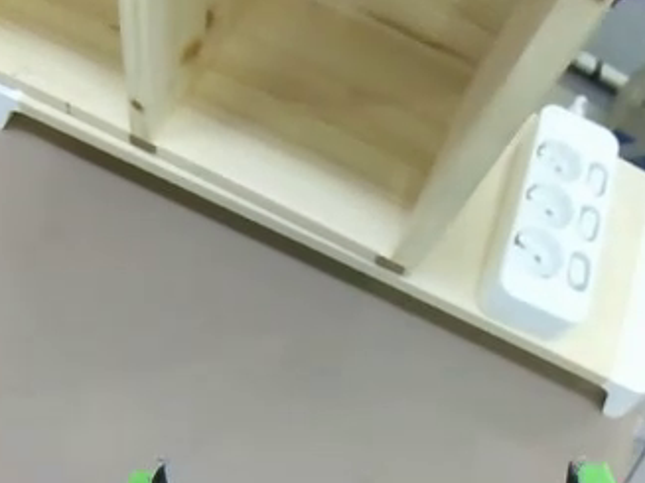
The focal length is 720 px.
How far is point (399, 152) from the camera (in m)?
0.507
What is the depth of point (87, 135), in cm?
48.1
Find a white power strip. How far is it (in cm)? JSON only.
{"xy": [539, 276], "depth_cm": 47.1}
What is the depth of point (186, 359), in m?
0.488
